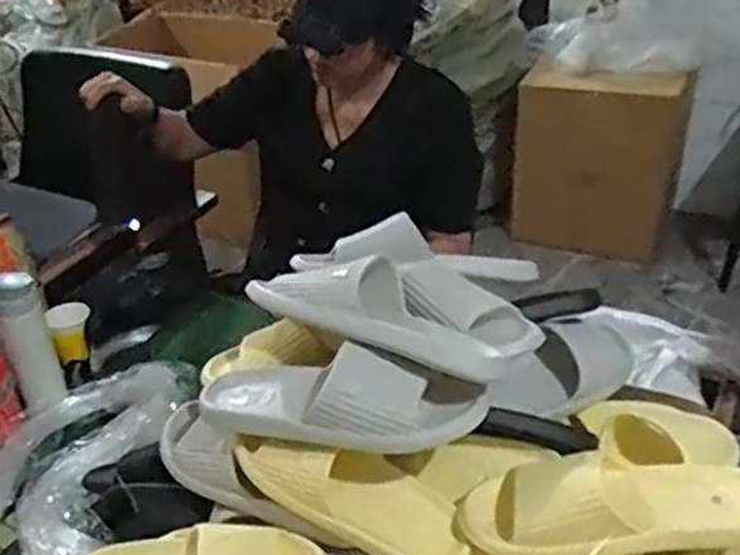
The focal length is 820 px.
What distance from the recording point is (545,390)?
2.986ft

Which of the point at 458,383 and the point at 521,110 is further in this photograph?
the point at 521,110

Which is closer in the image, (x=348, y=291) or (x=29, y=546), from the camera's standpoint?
(x=348, y=291)

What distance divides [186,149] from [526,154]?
125.0cm

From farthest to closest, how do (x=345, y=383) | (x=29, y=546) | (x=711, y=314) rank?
(x=711, y=314) → (x=29, y=546) → (x=345, y=383)

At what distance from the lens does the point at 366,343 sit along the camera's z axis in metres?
0.751

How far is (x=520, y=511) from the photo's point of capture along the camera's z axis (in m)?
0.723

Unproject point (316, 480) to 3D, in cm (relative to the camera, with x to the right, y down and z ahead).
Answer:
(-4.9, 18.5, 74.2)

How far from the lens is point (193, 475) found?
2.696 ft

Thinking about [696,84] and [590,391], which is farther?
[696,84]

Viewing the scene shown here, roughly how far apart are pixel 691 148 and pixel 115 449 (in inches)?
76.20

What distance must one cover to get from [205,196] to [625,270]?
1146 millimetres

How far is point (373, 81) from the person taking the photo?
136.0 centimetres

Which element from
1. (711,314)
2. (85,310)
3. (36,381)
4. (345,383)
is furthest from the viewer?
(711,314)

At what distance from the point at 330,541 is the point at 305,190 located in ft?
2.596

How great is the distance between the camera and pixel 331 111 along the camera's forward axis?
4.525 ft

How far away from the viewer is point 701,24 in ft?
7.508

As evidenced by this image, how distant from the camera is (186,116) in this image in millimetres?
1504

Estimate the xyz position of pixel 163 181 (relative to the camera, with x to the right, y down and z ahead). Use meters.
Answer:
(-0.382, -0.176, 1.496)

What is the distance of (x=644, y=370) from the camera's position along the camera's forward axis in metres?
1.375

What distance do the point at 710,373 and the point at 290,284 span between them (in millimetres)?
820

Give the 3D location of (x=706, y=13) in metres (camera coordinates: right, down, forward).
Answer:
(0.850, -0.672, 2.273)

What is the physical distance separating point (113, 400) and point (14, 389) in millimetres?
131
